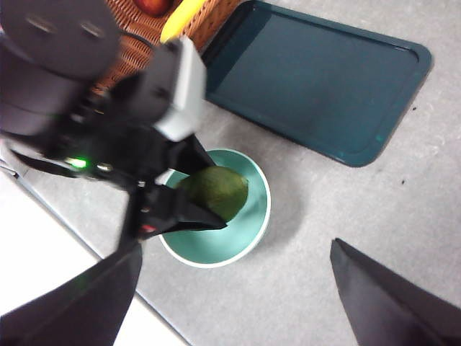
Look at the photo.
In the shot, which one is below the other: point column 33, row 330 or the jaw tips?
Point column 33, row 330
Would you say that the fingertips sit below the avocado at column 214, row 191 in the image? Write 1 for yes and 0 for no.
1
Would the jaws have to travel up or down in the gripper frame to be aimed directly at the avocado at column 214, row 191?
Down
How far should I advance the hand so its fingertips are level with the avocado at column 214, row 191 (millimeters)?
~134mm
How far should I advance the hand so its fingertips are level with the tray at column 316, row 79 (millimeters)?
~303mm
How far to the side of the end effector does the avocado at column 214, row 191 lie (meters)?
Left by 0.018m
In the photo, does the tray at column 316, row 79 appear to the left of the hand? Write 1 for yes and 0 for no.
0
